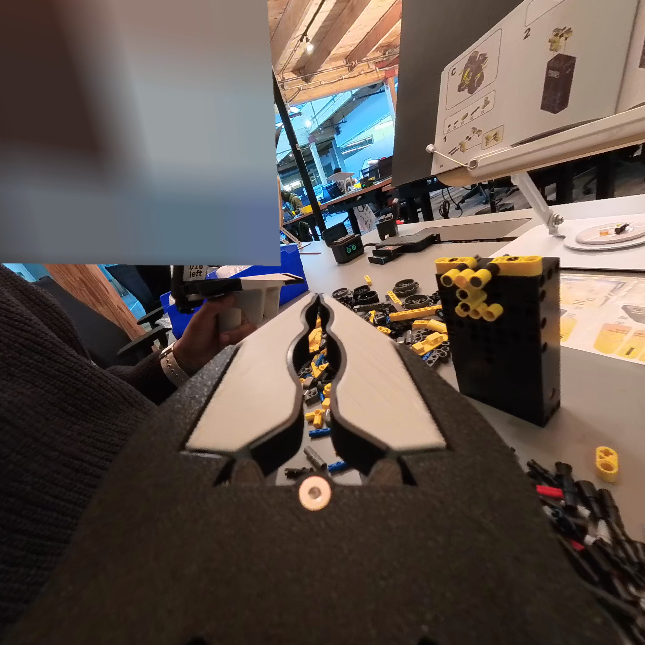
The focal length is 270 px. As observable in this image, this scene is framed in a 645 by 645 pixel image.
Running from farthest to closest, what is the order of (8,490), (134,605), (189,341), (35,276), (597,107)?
(35,276), (189,341), (597,107), (8,490), (134,605)

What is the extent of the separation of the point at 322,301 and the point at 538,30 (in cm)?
35.8

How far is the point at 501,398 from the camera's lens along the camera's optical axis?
185 millimetres

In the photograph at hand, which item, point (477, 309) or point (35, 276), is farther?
point (35, 276)

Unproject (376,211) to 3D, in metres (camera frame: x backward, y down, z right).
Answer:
(-3.993, -1.651, 0.796)

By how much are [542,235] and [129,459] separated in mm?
538

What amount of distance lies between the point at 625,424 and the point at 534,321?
8.9 centimetres

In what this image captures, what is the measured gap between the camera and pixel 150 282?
2136 millimetres

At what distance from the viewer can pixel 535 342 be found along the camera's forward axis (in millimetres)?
146

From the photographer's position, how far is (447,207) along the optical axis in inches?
75.16

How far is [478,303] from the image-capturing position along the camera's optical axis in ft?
0.496

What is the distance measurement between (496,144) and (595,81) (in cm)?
8.2

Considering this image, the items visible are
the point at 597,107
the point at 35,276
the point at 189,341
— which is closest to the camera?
the point at 597,107

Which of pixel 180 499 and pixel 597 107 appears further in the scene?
pixel 597 107

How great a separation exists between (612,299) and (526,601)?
0.317m

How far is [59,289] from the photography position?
1195 mm

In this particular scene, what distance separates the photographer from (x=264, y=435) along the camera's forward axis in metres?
0.066

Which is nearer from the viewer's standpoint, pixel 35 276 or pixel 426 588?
pixel 426 588

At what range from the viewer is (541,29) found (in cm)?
25.2

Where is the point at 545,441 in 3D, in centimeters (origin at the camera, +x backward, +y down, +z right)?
(-16.4, 7.2, 13.5)

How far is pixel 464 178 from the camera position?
353mm

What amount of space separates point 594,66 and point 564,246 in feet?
0.640

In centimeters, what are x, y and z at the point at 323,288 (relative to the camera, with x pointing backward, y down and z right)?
(-58.2, -7.5, 0.3)
